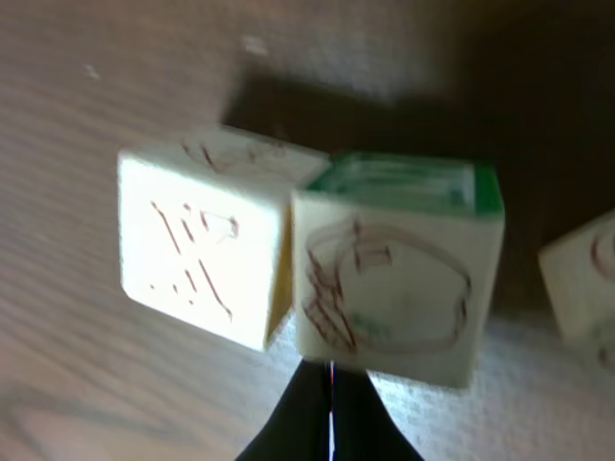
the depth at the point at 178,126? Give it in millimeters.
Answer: around 97 millimeters
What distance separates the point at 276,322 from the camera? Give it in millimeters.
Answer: around 72 millimeters
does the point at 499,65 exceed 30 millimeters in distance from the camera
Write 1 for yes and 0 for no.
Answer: 1
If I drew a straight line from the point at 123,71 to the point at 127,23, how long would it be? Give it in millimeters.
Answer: around 10 millimeters
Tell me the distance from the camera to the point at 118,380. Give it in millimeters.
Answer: around 145 millimeters
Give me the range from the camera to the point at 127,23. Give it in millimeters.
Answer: around 92 millimeters
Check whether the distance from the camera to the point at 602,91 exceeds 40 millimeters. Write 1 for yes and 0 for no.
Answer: 1
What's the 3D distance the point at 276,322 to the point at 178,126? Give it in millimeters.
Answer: around 53 millimeters
